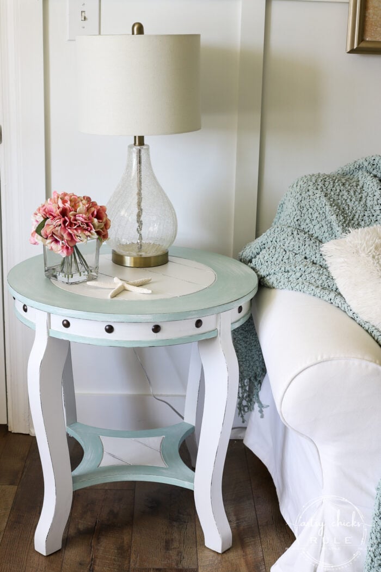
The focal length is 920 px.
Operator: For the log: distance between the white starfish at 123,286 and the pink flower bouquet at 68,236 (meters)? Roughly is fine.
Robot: About 0.2 m apart.
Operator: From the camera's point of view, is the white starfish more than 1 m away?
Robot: Yes.
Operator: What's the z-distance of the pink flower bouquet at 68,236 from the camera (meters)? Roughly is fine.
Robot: Somewhere near 2.2 m.
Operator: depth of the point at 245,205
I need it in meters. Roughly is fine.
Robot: 2.7 m, roughly.
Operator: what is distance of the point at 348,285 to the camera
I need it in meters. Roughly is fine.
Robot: It's 2.2 m away.
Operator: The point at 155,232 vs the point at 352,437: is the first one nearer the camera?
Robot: No.
